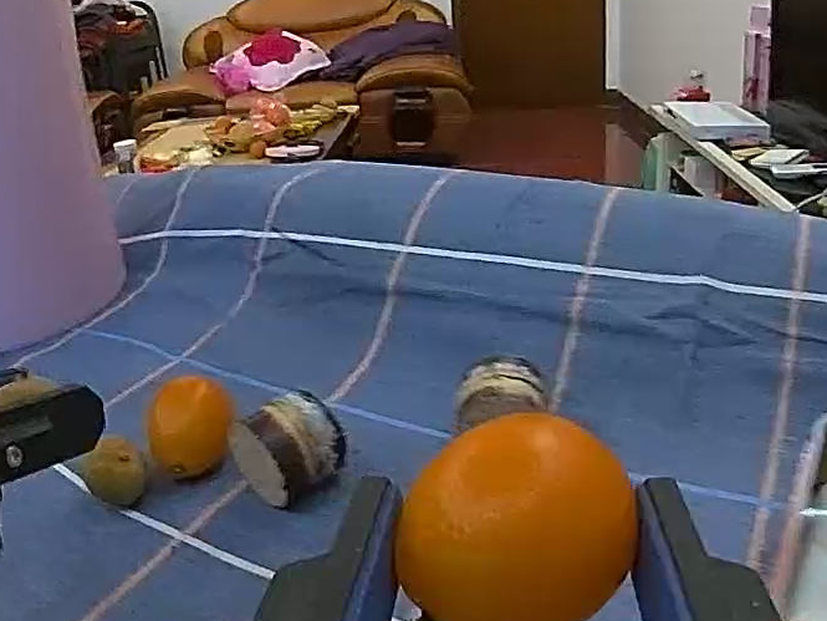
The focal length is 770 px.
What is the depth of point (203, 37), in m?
3.588
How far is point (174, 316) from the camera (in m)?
0.384
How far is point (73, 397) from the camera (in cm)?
17.6
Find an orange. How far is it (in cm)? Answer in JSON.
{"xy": [517, 530], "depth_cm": 10.6}
